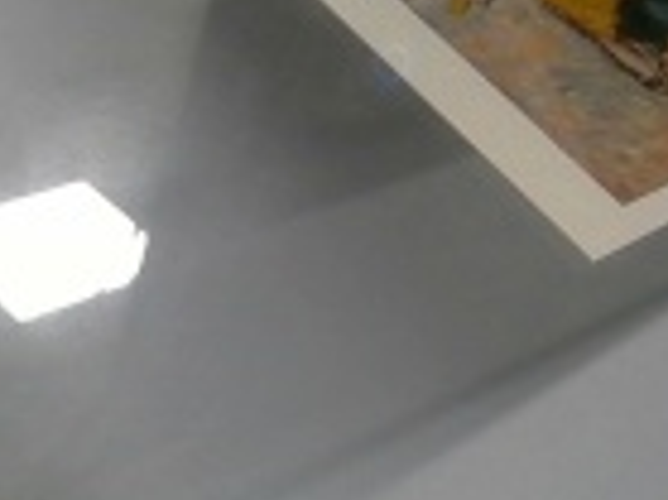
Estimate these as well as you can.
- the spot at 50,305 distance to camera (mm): 150
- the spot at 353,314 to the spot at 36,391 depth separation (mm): 40
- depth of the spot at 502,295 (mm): 198
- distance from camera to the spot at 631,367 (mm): 204
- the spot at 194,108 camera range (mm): 185
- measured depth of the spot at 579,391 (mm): 194
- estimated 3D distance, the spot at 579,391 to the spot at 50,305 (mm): 98
